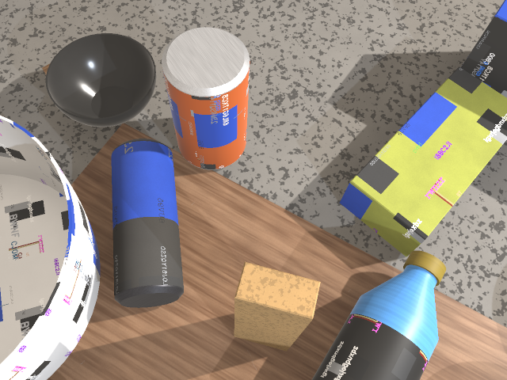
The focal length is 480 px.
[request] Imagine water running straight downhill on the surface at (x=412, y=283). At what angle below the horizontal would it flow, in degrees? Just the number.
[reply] 33
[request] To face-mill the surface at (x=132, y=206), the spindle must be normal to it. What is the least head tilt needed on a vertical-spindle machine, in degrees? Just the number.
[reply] 13
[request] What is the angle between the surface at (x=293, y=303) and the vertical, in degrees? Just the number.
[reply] 90
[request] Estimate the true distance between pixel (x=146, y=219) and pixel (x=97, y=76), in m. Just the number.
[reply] 0.19
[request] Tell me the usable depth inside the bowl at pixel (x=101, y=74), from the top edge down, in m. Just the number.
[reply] 0.04
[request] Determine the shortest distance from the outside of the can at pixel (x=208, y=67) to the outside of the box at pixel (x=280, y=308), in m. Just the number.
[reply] 0.13
